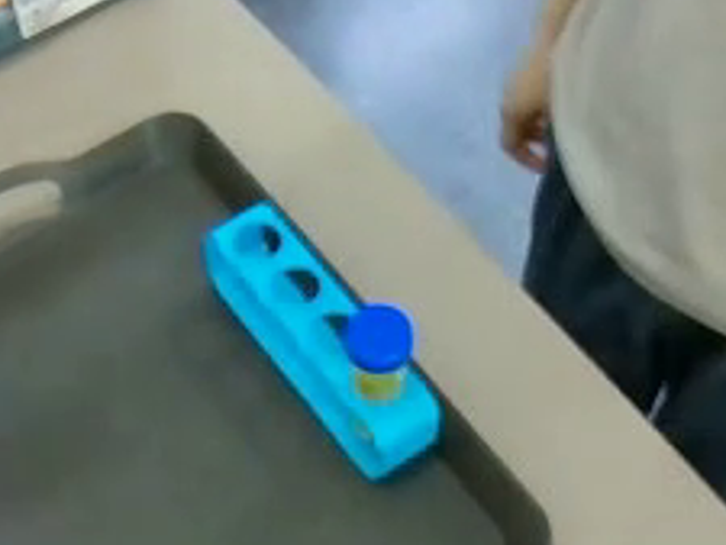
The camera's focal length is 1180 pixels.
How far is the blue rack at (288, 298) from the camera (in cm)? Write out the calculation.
True size ≈ 17.5 cm
Edge pixels: (228, 224), (418, 457)
Apparent size = √((418 − 228)² + (457 − 224)²) = 301 px
Depth = focal length × true size ÷ apparent size = 1180 × 17.5 ÷ 301 = 68.6 cm
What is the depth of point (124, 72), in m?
0.830
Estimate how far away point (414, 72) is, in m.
2.034
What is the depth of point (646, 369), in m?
0.847
